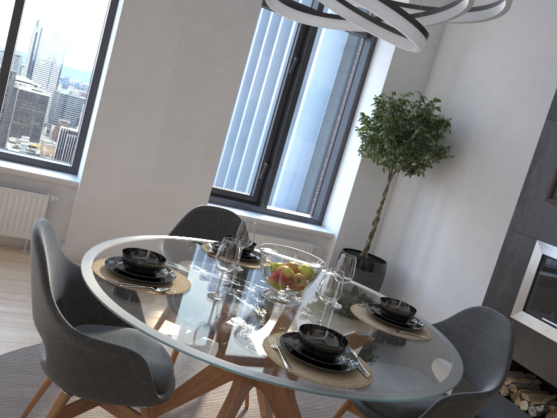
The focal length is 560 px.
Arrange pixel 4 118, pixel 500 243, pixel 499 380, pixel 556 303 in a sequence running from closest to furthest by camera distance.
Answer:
pixel 499 380 < pixel 556 303 < pixel 500 243 < pixel 4 118

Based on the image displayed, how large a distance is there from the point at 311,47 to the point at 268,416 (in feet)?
11.2

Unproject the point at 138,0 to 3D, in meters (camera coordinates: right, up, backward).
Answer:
(-1.01, 1.51, -4.07)

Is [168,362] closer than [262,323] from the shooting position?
No

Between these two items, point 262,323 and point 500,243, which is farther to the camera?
point 500,243

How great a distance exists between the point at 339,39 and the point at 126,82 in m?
2.10

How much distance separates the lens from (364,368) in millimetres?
1759

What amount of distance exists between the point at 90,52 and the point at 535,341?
12.5 ft

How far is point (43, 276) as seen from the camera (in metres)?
1.76

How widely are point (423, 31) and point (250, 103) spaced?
3.23m

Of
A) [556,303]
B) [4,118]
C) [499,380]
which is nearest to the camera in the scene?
[499,380]

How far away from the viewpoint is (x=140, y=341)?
7.20ft

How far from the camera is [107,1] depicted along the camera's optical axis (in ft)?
14.5

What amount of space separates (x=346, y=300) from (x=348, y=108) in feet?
10.5

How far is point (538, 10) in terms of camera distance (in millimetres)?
4144

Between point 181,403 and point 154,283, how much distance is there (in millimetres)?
721

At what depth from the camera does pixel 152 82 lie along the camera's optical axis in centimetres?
425

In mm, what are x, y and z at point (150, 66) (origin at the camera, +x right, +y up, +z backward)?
(-958, 1068, -4207)

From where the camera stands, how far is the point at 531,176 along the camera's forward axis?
3526 mm

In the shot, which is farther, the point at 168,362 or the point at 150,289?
the point at 168,362

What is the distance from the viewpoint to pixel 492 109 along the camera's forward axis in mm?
4374

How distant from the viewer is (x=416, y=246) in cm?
487

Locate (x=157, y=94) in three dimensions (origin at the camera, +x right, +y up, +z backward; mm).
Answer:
(-921, 869, -4277)
